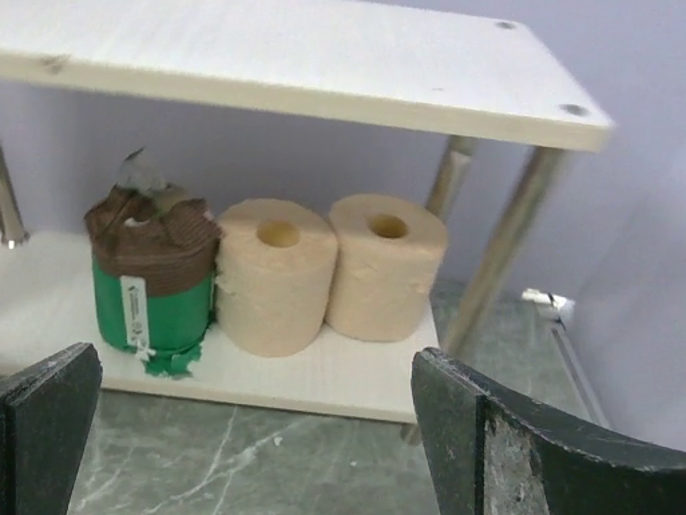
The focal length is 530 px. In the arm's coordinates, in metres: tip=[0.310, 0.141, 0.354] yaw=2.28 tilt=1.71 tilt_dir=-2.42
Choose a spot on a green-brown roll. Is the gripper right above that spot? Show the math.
Green-brown roll: pixel (150, 286)
Spot straight below the gripper: below the picture
Offset right in the picture ≈ -0.092 m
Offset up in the picture ≈ 0.226 m
Picture right, in the arm's axes = (cos(yaw), sin(yaw)) = (cos(2.28), sin(2.28)) = (-0.651, 0.759)
Picture up, in the arm's axes = (-sin(yaw), cos(yaw)) = (-0.759, -0.651)
Move = offset right * picture right + offset up * picture up = -0.092 * (-0.651, 0.759) + 0.226 * (-0.759, -0.651) = (-0.112, -0.217) m
Target = tip + move = (0.310, 0.141) + (-0.112, -0.217) = (0.198, -0.076) m
Distance to move = sqrt((-0.112)^2 + (-0.217)^2) = 0.244 m
Lined up (within 0.02 m)? 0.244 >= 0.02, so no
